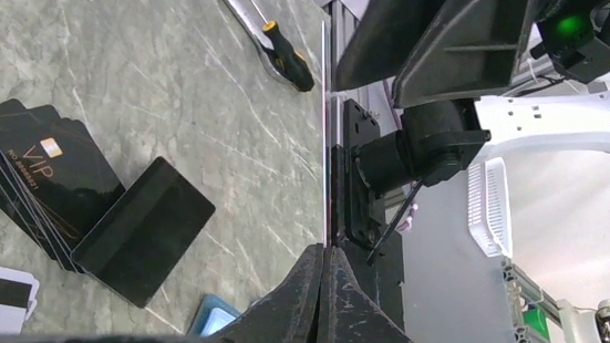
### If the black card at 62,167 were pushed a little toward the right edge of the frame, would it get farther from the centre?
No.

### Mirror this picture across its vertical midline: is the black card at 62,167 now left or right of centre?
Right.

